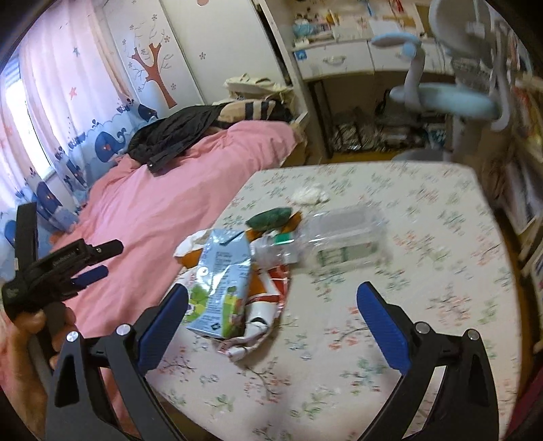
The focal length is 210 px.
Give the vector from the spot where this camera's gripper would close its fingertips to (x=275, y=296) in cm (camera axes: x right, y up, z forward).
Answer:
(0.3, -4.3, 10.1)

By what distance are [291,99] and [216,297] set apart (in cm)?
106.6

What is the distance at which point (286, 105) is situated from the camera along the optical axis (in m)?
0.945

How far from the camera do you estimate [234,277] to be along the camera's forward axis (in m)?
0.216

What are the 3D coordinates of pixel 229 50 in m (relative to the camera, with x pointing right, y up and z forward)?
(-0.242, 1.037, 0.874)

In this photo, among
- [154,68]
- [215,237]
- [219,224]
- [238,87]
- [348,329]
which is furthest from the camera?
[154,68]

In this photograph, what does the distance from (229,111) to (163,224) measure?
574 millimetres

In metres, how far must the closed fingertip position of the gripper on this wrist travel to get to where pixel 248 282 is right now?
0.098

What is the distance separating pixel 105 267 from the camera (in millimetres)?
232

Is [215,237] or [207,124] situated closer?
[215,237]

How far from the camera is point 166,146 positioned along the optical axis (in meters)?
0.791

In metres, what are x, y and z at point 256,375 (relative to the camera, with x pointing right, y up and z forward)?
(-0.016, -0.153, 0.175)

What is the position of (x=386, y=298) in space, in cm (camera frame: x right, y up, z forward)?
(12.6, -7.6, 19.2)

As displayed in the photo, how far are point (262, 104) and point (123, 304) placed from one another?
798mm

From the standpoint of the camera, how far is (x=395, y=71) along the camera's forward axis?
0.709 m

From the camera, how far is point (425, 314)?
15.8 cm

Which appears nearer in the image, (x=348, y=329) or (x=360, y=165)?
(x=348, y=329)

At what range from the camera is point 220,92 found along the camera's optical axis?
1.093 meters

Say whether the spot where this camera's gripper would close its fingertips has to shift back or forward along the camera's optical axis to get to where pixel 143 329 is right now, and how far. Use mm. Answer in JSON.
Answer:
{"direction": "back", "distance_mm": 63}

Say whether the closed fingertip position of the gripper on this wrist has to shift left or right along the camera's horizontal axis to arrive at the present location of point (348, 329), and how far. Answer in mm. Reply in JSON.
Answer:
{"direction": "right", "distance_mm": 77}

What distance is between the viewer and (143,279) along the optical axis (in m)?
0.299

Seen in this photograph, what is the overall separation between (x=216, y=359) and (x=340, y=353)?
13.7 cm

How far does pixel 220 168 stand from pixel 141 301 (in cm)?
37.4

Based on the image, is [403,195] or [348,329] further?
[403,195]

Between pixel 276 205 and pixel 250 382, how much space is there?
0.297m

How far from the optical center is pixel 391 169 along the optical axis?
35.3 centimetres

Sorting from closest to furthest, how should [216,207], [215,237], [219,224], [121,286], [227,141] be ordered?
[215,237] < [121,286] < [219,224] < [216,207] < [227,141]
